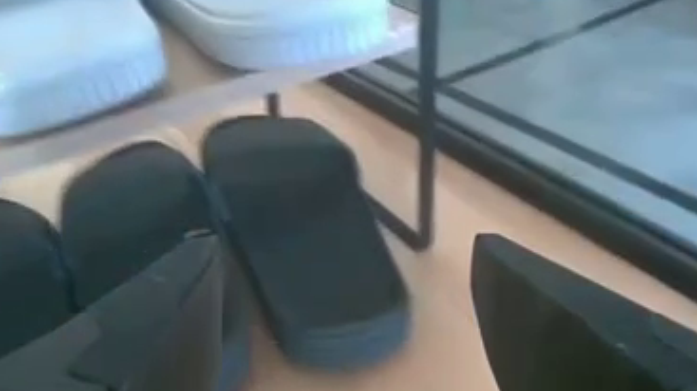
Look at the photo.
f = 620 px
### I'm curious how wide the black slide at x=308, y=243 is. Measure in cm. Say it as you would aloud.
Eight centimetres.

